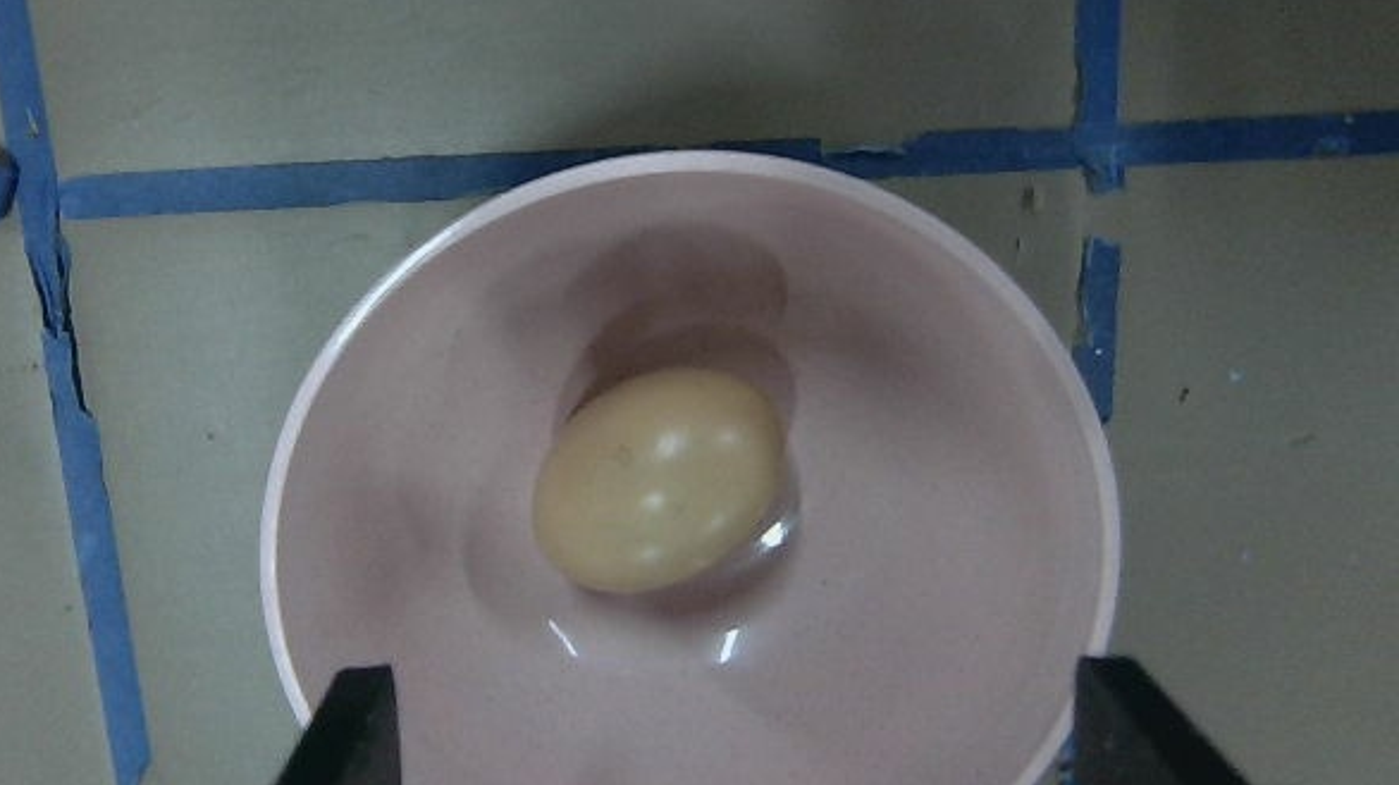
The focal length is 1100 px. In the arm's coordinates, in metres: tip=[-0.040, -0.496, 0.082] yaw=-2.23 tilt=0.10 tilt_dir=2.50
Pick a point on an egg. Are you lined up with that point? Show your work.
Egg: at (664, 476)
Where the gripper would land: (702, 517)
Offset right in the image ≈ -0.008 m
Offset up in the image ≈ 0.009 m
Image right, in the arm's axes = (cos(yaw), sin(yaw)) = (cos(-2.23), sin(-2.23)) = (-0.612, -0.790)
Image up, in the arm's axes = (-sin(yaw), cos(yaw)) = (0.790, -0.612)
Move = offset right × image right + offset up × image up = -0.008 × (-0.612, -0.790) + 0.009 × (0.790, -0.612) = (0.012, 0.001) m
New position = tip + move = (-0.040, -0.496) + (0.012, 0.001) = (-0.028, -0.495) m
Length of the move = √(0.012² + 0.001²) = 0.012 m
Lined up (within 0.02 m)? 0.012 < 0.02, so yes
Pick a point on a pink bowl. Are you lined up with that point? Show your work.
Pink bowl: at (851, 702)
Where the gripper would land: (702, 517)
Offset right in the image ≈ 0.030 m
Offset up in the image ≈ -0.041 m
Image right, in the arm's axes = (cos(yaw), sin(yaw)) = (cos(-2.23), sin(-2.23)) = (-0.612, -0.790)
Image up, in the arm's axes = (-sin(yaw), cos(yaw)) = (0.790, -0.612)
Move = offset right × image right + offset up × image up = 0.030 × (-0.612, -0.790) + (-0.041) × (0.790, -0.612) = (-0.051, 0.001) m
New position = tip + move = (-0.040, -0.496) + (-0.051, 0.001) = (-0.091, -0.495) m
Length of the move = √((-0.051)² + 0.001²) = 0.051 m
Lined up (within 0.02 m)? 0.051 ≥ 0.02, so no
